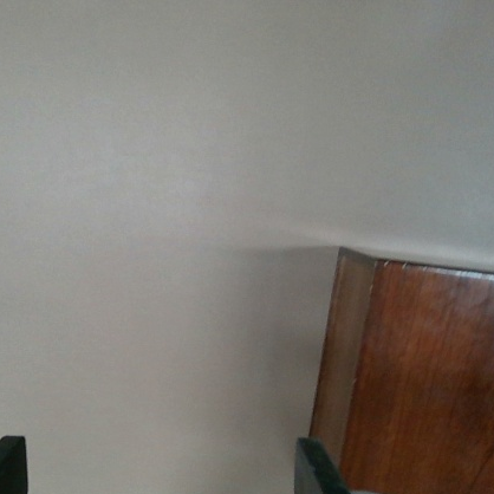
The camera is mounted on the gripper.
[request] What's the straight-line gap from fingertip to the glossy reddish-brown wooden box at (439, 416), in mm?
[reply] approx. 341 millimetres
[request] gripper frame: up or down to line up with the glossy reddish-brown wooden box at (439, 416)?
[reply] down
